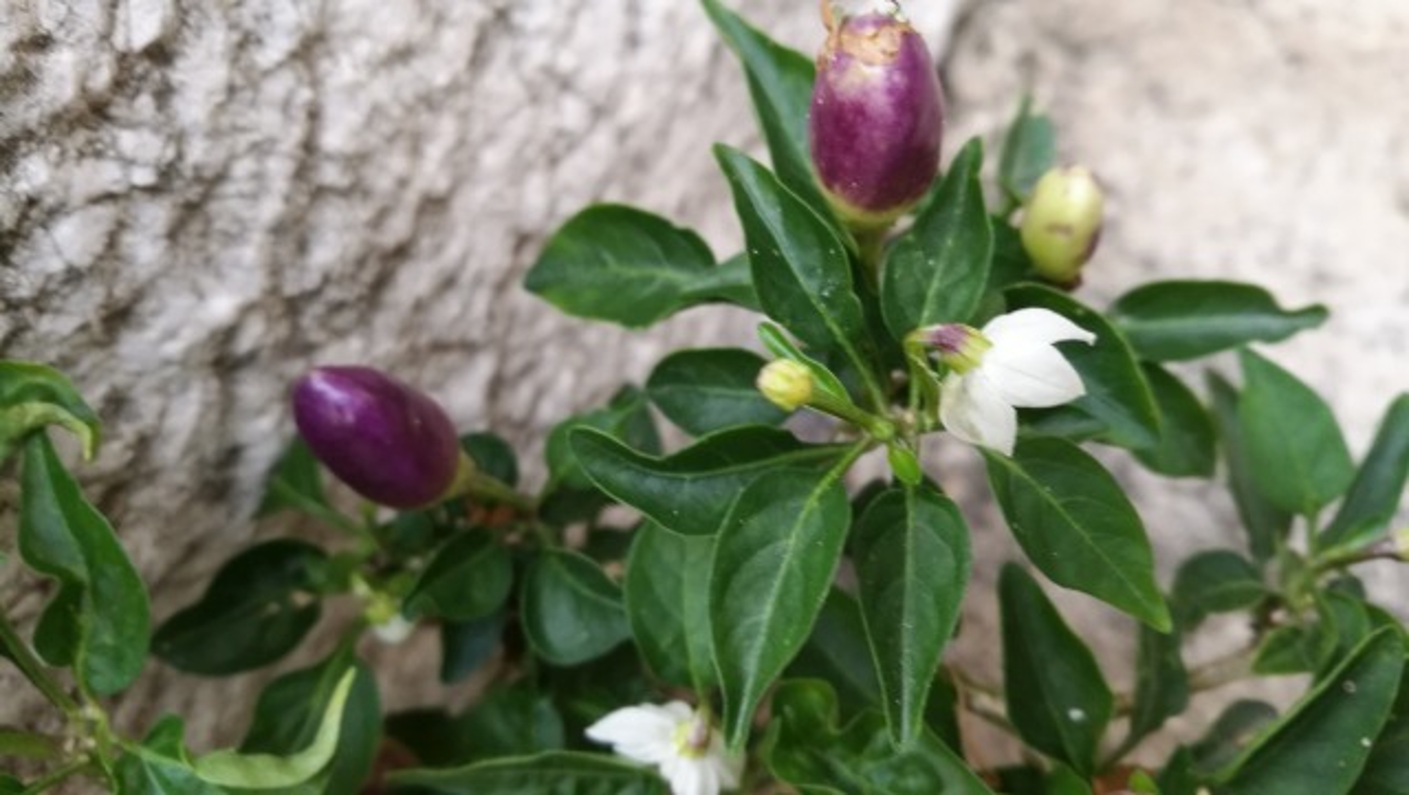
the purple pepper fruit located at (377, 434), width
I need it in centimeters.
1.6 cm
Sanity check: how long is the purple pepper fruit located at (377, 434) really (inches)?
1.0 in
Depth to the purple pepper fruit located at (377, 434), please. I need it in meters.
0.315 m
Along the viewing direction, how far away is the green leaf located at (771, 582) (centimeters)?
28.2 cm
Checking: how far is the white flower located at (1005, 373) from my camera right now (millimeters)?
272 mm
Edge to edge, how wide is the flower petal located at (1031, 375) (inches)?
0.3 in
